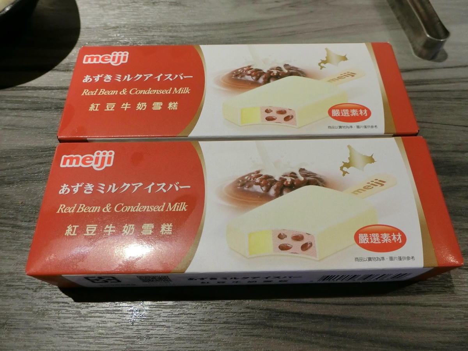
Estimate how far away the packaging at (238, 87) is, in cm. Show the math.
Endpoints: (66, 95), (406, 91)
Real span ≈ 17.0 cm
Span in the image = √((406 − 66)² + (95 − 91)²) = 340 px
Focal length ≈ 340 px
Distance = focal length × real span ÷ span in the image = 340 × 17.0 ÷ 340 = 17.0 cm
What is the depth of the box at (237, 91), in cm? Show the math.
Endpoints: (67, 93), (406, 88)
Real span ≈ 16.9 cm
Span in the image = √((406 − 67)² + (93 − 88)²) = 339 px
Distance = focal length × real span ÷ span in the image = 340 × 16.9 ÷ 339 = 16.9 cm
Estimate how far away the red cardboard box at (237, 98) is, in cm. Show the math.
Endpoints: (66, 98), (407, 91)
Real span ≈ 17.1 cm
Span in the image = √((407 − 66)² + (98 − 91)²) = 341 px
Distance = focal length × real span ÷ span in the image = 340 × 17.1 ÷ 341 = 17.0 cm
